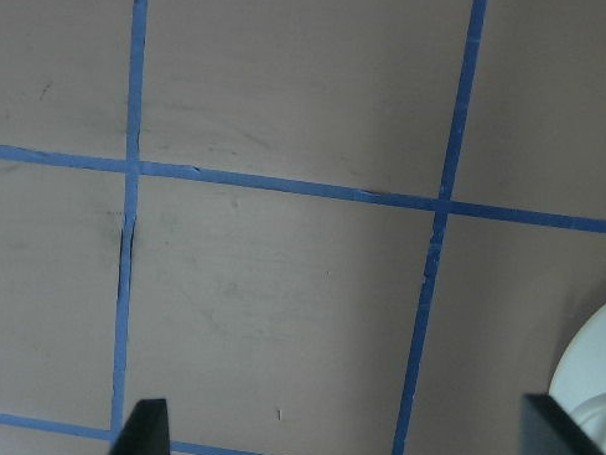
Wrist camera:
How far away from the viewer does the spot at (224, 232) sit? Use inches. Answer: 18 inches
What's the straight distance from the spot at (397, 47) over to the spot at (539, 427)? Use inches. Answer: 13 inches
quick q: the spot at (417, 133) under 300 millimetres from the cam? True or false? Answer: False
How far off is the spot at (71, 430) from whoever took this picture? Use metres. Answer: 0.50 metres
